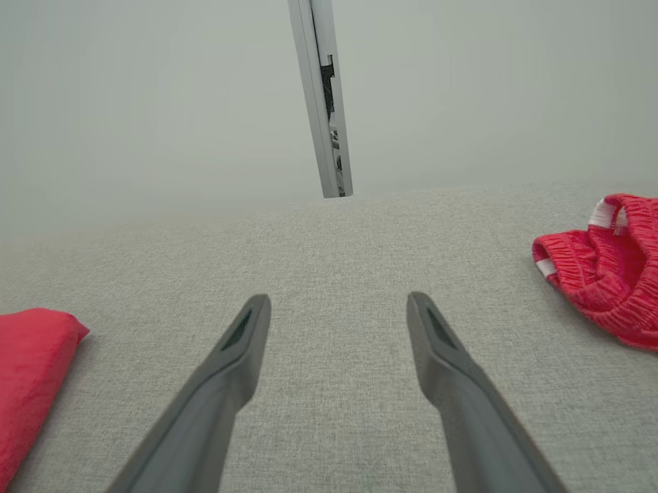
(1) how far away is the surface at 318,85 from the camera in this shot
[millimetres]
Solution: 656 millimetres
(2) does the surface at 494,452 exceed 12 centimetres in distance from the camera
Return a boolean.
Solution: False
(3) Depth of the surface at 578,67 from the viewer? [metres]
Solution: 0.583 metres
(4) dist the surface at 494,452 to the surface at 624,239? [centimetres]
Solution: 25.3 centimetres
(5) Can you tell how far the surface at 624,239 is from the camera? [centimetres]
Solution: 23.3 centimetres
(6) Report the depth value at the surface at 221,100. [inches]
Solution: 26.5 inches
